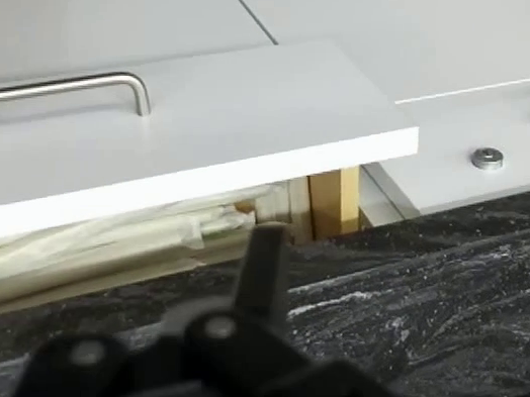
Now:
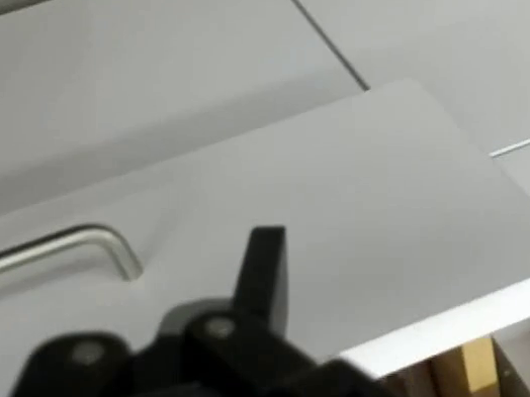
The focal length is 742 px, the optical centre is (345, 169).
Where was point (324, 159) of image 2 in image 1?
[268, 73]
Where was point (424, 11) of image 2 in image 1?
[337, 18]
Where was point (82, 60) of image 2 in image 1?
[60, 10]
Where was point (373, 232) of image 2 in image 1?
[297, 109]
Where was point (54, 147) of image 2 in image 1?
[43, 64]
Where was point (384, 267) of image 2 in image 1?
[303, 124]
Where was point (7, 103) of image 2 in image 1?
out of view
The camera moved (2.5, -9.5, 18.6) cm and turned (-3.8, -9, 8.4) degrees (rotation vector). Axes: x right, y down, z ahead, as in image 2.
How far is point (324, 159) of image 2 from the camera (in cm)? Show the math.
In image 1: (268, 73)
Lens distortion: small
Without the rotation = (268, 73) rotated by (3.8, 9, -8.4) degrees = (367, 27)
Parallax in y = 27 - 159 = -132 px
Pixels from centre = 27 - 169 = -142 px
Depth = (focal length * move down - pixels from centre * move ahead) / parallax = (742 * (-9.5) - (-142) * 18.6) / (-132) = (-7049 - (-2641.2)) / (-132) = -4407.8 / (-132) = 33.4 cm
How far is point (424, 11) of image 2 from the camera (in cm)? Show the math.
In image 1: (337, 18)
Lens distortion: small
Without the rotation = (337, 18) rotated by (3.8, 9, -8.4) degrees = (428, -41)
Parallax in y = -41 - 11 = -52 px
Pixels from centre = -41 - 169 = -210 px
Depth = (focal length * move down - pixels from centre * move ahead) / parallax = (742 * (-9.5) - (-210) * 18.6) / (-52) = (-7049 - (-3906)) / (-52) = -3143 / (-52) = 60.4 cm
